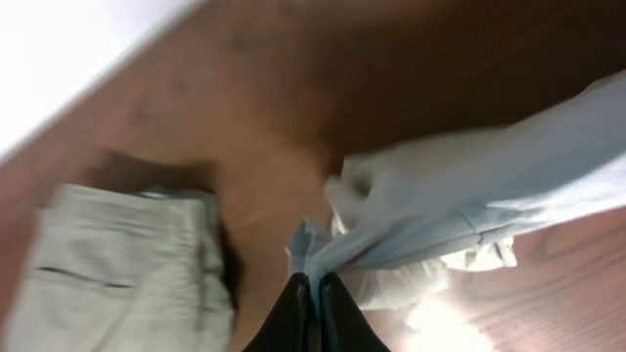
Point 11,99 lies at roughly 18.6 inches from the camera.
Point 423,37 appears at a camera distance of 16.6 inches.
Point 49,189 sits 21.0 inches from the camera.
Measured from the camera, the closer of point 292,295 and point 56,147 is point 292,295.
The camera is separated from point 379,24 by 17.1 inches.
distance from point 379,24 to point 601,273 is roughly 16.2 inches
Looking through the camera, point 601,273 is about 14.6 inches away.
Measured in 3D, the distance from point 11,99 to point 49,189 is 5.9 inches.
